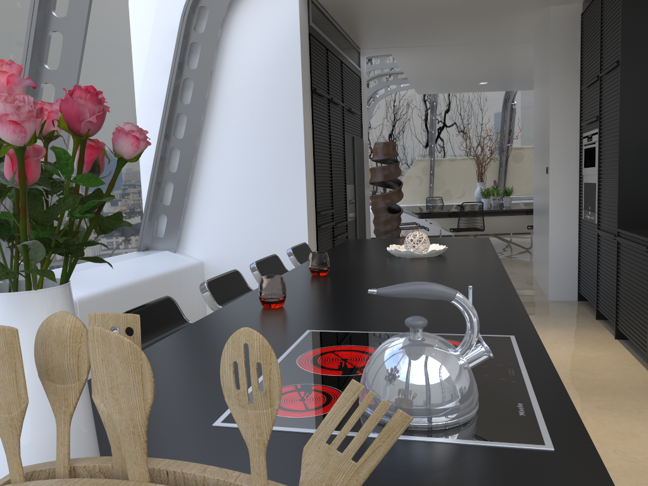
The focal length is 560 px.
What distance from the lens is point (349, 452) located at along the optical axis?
0.46m

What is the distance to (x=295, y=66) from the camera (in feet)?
15.0

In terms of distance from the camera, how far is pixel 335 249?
3569 mm

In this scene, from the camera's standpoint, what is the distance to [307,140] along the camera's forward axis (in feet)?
15.5

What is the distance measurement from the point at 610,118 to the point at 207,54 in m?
3.29

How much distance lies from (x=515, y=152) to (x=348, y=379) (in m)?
12.1

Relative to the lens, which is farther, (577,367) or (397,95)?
(397,95)

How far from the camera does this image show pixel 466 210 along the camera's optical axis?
340 inches

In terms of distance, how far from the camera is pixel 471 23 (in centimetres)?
595

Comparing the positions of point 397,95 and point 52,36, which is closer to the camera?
point 52,36

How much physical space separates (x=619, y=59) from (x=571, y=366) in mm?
2292

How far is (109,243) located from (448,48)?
4.82 m

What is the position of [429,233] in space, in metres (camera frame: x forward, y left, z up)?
(12.30, -2.32, 0.21)

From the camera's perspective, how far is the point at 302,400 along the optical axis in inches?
42.6

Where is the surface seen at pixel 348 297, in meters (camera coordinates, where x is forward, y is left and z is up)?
(2.04, -0.09, -0.20)

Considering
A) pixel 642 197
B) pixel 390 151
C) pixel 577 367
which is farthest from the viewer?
pixel 390 151

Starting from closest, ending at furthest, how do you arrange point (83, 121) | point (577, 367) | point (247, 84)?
point (83, 121)
point (577, 367)
point (247, 84)

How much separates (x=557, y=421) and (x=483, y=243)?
8.82 ft

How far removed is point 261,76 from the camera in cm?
466

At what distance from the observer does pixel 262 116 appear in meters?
4.70

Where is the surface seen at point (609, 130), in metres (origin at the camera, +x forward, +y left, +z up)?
(4.45, -2.27, 0.90)

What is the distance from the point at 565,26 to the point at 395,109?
6640 mm

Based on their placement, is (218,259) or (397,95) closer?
(218,259)
